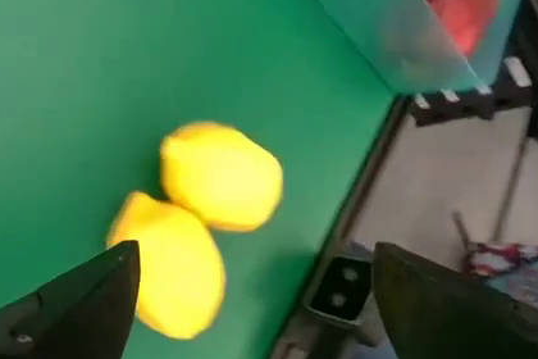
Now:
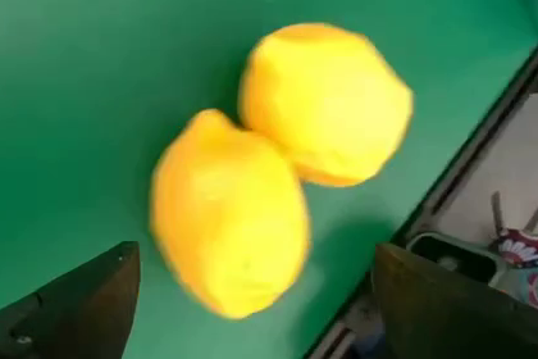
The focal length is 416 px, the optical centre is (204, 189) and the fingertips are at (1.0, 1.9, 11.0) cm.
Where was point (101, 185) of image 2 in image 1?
[67, 256]
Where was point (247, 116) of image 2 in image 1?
[167, 190]
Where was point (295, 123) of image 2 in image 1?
[194, 193]
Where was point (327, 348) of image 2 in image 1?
out of view
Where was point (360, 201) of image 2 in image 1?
[284, 237]
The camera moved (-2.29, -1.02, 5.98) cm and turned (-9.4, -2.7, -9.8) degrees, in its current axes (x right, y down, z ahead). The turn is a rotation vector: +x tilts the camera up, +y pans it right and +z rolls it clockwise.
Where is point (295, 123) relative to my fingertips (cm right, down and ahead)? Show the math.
Match in image 1: (194, 193)
Lens distortion: small
Corrected for the turn = (194, 193) rotated by (9.4, 2.7, 9.8) degrees = (219, 124)
Shift in x = 219 − 295 = -76 px
Pixels from centre = 219 − 204 = 15 px
Depth = (focal length × move right − pixels from centre × move ahead) ÷ shift = (416 × (-2.29) − 15 × 5.98) ÷ (-76) = (-952.64 − 89.7) ÷ (-76) = -1042.34 ÷ (-76) = 13.7 cm
Right of the camera = (x − centre x) × depth ÷ focal length = (295 − 204) × 13.7 ÷ 416 = 3.0 cm
Down from the camera = (y − centre y) × depth ÷ focal length = (123 − 189) × 13.7 ÷ 416 = -2.2 cm
From the fingertips = (right, down, depth) − fingertips = (3.0, -2.2, 13.7) − (1.0, 1.9, 11.0) = (2.0, -4.1, 2.7) cm
Between the fingers? no
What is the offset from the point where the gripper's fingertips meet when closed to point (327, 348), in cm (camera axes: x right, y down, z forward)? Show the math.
Match in image 1: out of view, so can't triangulate
Estimated depth ≈ 21.5 cm
Right of the camera = (x − centre x) × depth ÷ focal length = (327 − 204) × 21.5 ÷ 416 = 6.4 cm
Down from the camera = (y − centre y) × depth ÷ focal length = (348 − 189) × 21.5 ÷ 416 = 8.2 cm
From the fingertips = (right, down, depth) − fingertips = (6.4, 8.2, 21.5) − (1.0, 1.9, 11.0) = (5.4, 6.3, 10.5) cm
Between the fingers? no
